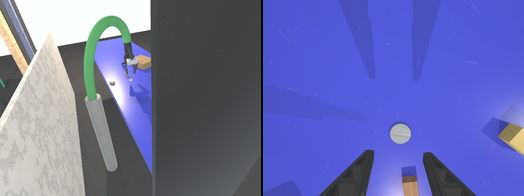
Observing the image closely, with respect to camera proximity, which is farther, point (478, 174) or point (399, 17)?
point (478, 174)

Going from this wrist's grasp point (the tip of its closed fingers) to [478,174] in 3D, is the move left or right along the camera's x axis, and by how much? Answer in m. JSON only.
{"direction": "right", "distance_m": 0.096}

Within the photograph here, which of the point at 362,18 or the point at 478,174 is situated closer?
the point at 362,18

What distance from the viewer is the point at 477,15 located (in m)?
0.130

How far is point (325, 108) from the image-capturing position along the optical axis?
14.5cm

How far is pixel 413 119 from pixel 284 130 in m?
0.148

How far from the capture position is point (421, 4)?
0.425 feet

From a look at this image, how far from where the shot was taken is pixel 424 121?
146 mm

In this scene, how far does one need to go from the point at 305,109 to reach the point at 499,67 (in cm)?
21.5

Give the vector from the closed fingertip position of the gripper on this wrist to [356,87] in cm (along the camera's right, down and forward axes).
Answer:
(-4.4, -5.8, 3.7)

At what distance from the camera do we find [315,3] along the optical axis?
130 mm

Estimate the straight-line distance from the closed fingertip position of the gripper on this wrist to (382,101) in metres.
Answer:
0.060

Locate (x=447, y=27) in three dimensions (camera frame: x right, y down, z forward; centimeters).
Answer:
(5.5, -7.1, 13.2)

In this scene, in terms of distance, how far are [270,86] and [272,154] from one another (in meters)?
0.081

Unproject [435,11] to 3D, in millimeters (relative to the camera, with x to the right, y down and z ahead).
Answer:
(42, -87, 130)

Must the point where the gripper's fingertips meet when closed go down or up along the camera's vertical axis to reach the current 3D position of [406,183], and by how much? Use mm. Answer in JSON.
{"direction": "down", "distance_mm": 50}

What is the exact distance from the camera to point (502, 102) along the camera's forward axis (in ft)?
0.465

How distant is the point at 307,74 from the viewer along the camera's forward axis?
140mm

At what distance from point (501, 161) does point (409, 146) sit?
108mm

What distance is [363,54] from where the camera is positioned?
137 millimetres

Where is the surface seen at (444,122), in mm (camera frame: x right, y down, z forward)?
(57, 28, 146)

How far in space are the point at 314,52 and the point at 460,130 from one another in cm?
18.0

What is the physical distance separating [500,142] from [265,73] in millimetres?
272

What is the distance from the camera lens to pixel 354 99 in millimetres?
143
